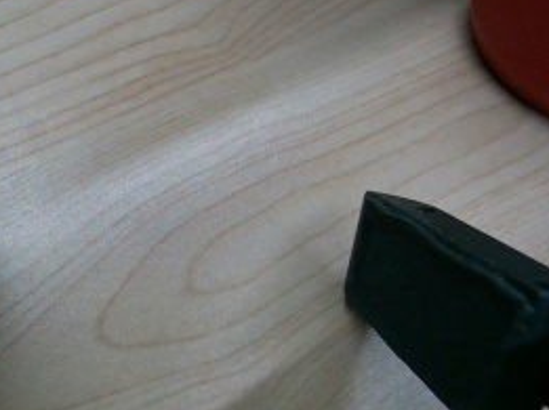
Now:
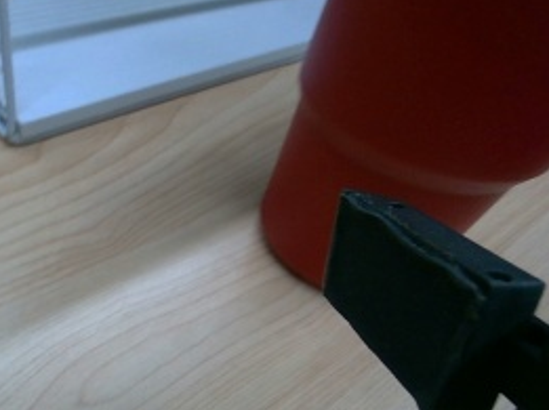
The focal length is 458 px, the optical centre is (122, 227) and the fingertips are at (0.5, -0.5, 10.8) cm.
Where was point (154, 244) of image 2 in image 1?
[294, 50]
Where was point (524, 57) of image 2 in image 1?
out of view
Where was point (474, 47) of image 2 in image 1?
out of view
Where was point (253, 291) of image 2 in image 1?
[453, 126]
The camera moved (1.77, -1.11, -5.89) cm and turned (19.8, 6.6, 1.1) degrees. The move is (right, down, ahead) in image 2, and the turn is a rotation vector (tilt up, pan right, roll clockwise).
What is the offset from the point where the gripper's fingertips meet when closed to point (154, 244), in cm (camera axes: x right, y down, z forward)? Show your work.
Match in image 1: (294, 50)
Lens distortion: small
Corrected for the turn = (294, 50) rotated by (-19.8, -6.6, -1.1) degrees = (225, 217)
Parallax in x = 225 − 154 = 71 px
Pixels from centre = 225 − 122 = 103 px
Depth = (focal length × move right − pixels from centre × move ahead) / parallax = (458 × 1.77 − 103 × (-5.89)) / 71 = (810.66 − (-606.67)) / 71 = 1417.33 / 71 = 20.0 cm
Right of the camera = (x − centre x) × depth / focal length = (154 − 122) × 20.0 / 458 = 1.4 cm
Down from the camera = (y − centre y) × depth / focal length = (244 − 227) × 20.0 / 458 = 0.7 cm
Offset = (right, down, depth) − fingertips = (1.4, 0.7, 20.0) − (0.5, -0.5, 10.8) = (0.9, 1.2, 9.2) cm
Would closing now pinch that exact spot? no
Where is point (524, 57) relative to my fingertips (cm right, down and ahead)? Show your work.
Match in image 1: out of view, so can't triangulate
Estimated depth ≈ 11.0 cm
Right of the camera = (x − centre x) × depth / focal length = (524 − 122) × 11.0 / 458 = 9.7 cm
Down from the camera = (y − centre y) × depth / focal length = (57 − 227) × 11.0 / 458 = -4.1 cm
Offset = (right, down, depth) − fingertips = (9.7, -4.1, 11.0) − (0.5, -0.5, 10.8) = (9.2, -3.6, 0.2) cm
Would closing now pinch that exact spot? no
